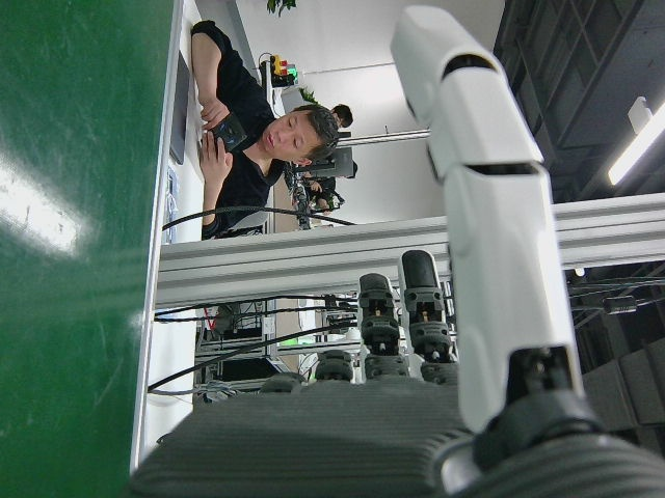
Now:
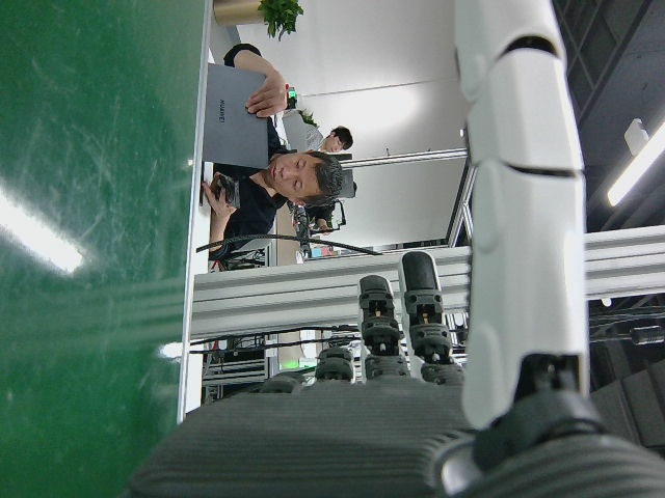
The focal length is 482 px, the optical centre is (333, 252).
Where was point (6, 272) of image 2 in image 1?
out of view
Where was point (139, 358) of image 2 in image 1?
[90, 327]
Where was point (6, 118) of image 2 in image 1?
out of view
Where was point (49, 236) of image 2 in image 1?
out of view
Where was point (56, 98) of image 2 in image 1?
out of view
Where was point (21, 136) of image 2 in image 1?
out of view
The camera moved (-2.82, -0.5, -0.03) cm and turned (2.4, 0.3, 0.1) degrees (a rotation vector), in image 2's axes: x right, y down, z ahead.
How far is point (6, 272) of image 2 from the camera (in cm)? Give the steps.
In image 1: out of view, so can't triangulate
Depth ~ 15.1 cm
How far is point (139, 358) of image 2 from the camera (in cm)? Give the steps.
In image 1: (90, 327)
Lens distortion: small
Without the rotation = (90, 327) rotated by (-2.4, -0.3, -0.1) degrees = (85, 348)
Shift in x = 85 - 139 = -54 px
Pixels from centre = 85 - 333 = -248 px
Depth = (focal length * move right - pixels from centre * move ahead) / shift = (482 * (-2.82) - (-248) * (-0.03)) / (-54) = (-1359.24 - 7.44) / (-54) = -1366.68 / (-54) = 25.3 cm
